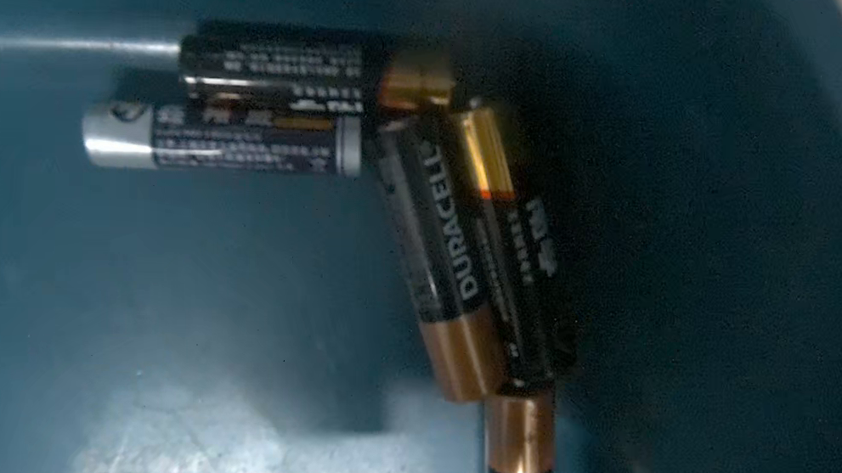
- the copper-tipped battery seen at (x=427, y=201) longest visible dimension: 0.05 metres.
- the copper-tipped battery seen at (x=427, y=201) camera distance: 0.10 metres.
